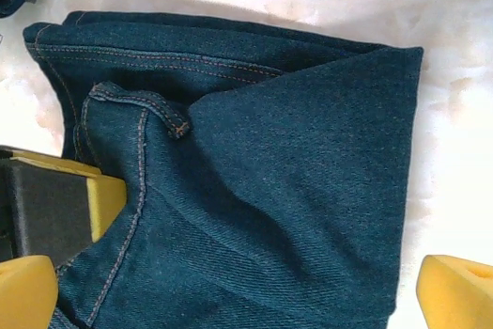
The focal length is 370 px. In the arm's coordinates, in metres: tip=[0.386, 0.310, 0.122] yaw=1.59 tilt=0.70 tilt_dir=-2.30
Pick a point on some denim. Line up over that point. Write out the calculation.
Denim: at (256, 139)
Going straight down, the gripper lands at: (327, 218)
Error right in the picture ≈ -0.032 m
Error up in the picture ≈ 0.034 m
Picture right, in the arm's axes = (cos(yaw), sin(yaw)) = (cos(1.59), sin(1.59)) = (-0.019, 1.000)
Picture up, in the arm's axes = (-sin(yaw), cos(yaw)) = (-1.000, -0.019)
Move = error right * picture right + error up * picture up = -0.032 * (-0.019, 1.000) + 0.034 * (-1.000, -0.019) = (-0.033, -0.033) m
Target = tip + move = (0.386, 0.310) + (-0.033, -0.033) = (0.353, 0.277) m
Length of the move = sqrt((-0.033)^2 + (-0.033)^2) = 0.047 m
Already lined up (within 0.02 m)? 0.047 >= 0.02, so no
